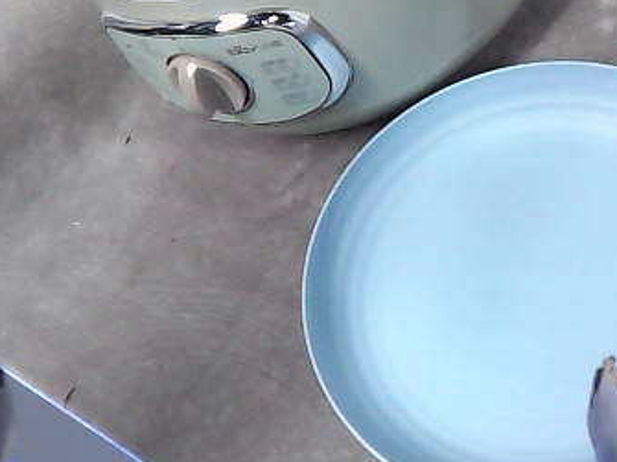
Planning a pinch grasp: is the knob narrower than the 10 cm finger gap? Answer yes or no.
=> Yes
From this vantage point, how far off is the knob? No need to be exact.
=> Approx. 38 cm
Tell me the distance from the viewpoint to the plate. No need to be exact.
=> Approx. 37 cm
